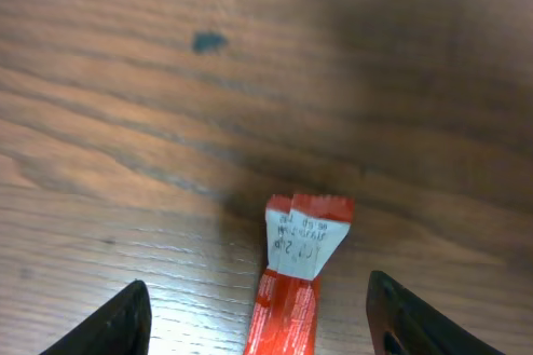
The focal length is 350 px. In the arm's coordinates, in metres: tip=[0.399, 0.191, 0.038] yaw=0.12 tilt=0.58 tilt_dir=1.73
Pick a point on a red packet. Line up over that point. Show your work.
Red packet: pixel (308, 219)
Spot straight below the gripper: (252, 288)
Gap right in the picture ≈ 0.021 m
Gap up in the picture ≈ 0.026 m
Picture right, in the arm's axes = (cos(yaw), sin(yaw)) = (cos(0.12), sin(0.12)) = (0.993, 0.120)
Picture up, in the arm's axes = (-sin(yaw), cos(yaw)) = (-0.120, 0.993)
Move = gap right * picture right + gap up * picture up = 0.021 * (0.993, 0.120) + 0.026 * (-0.120, 0.993) = (0.018, 0.028) m
New position = tip + move = (0.399, 0.191) + (0.018, 0.028) = (0.417, 0.219) m
Length of the move = sqrt(0.018^2 + 0.028^2) = 0.033 m
Already lined up (within 0.02 m)? 0.033 >= 0.02, so no
